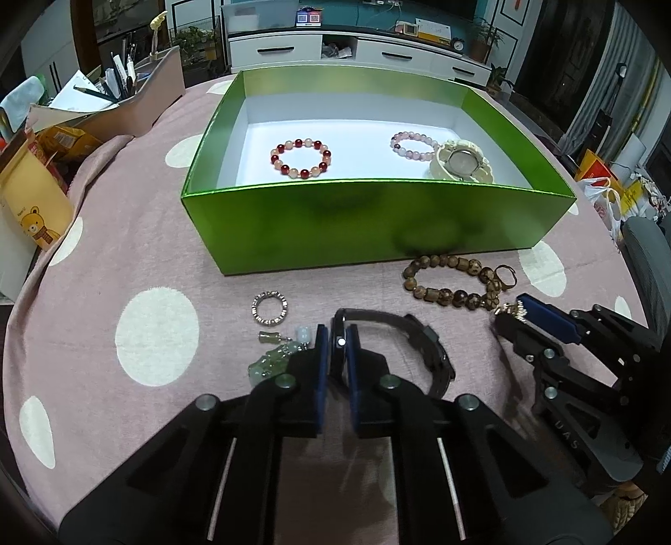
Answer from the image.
Compute the depth difference, the point at column 236, row 150 minus the point at column 464, row 288.
a: 72 millimetres b: 35 millimetres
Answer: b
Camera distance of the point at column 254, row 362?
a: 63 millimetres b: 92 millimetres c: 197 millimetres d: 135 millimetres
Answer: d
Please tell me the depth of the point at column 205, row 146 as seen from the camera.
a: 80 millimetres b: 125 millimetres c: 196 millimetres
Answer: b
What's the z-distance of the point at column 402, row 480 from the camera?
a: 67 millimetres b: 42 millimetres
Answer: b
